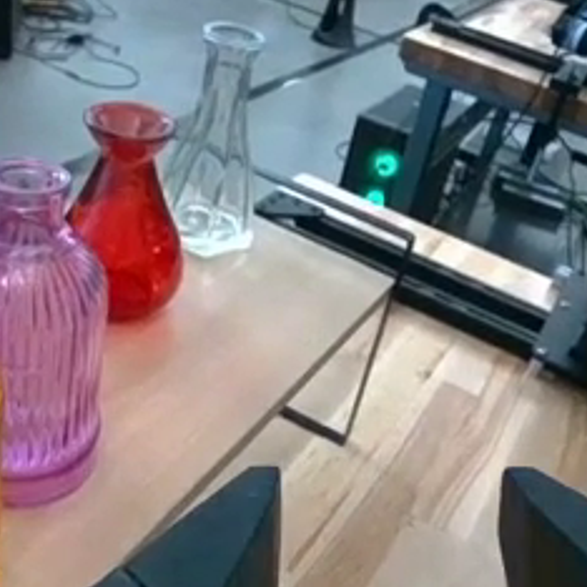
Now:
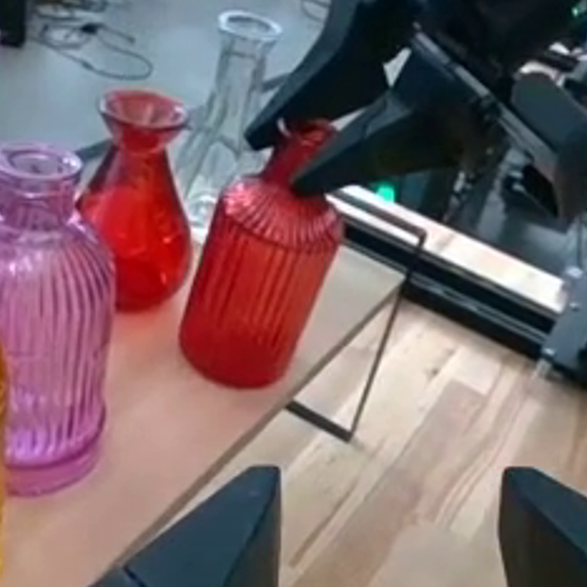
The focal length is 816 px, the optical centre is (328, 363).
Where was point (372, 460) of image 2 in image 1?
[367, 463]
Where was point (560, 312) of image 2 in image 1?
[550, 311]
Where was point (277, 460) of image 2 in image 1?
[275, 462]
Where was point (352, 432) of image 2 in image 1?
[346, 436]
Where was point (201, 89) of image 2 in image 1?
[188, 98]
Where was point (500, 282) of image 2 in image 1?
[490, 282]
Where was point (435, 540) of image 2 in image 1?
[431, 541]
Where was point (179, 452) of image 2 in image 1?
[174, 460]
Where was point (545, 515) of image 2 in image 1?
on the gripper
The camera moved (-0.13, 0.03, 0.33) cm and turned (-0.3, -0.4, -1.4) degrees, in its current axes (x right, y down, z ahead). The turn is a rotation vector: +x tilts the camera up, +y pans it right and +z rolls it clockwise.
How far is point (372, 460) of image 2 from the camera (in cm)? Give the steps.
Same point in image 1: (367, 463)
Lens distortion: small
Corrected for the turn = (367, 463) rotated by (0.3, 0.4, 1.4) degrees = (370, 460)
Disparity in x = 370 − 372 = -2 px, too small to triangulate
Estimated depth ≈ 60.3 cm
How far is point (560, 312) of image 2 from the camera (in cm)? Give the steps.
Same point in image 1: (550, 311)
Lens distortion: small
Corrected for the turn = (550, 311) rotated by (0.3, 0.4, 1.4) degrees = (557, 312)
Disparity in x = 557 − 560 = -3 px, too small to triangulate
Estimated depth ≈ 81.8 cm
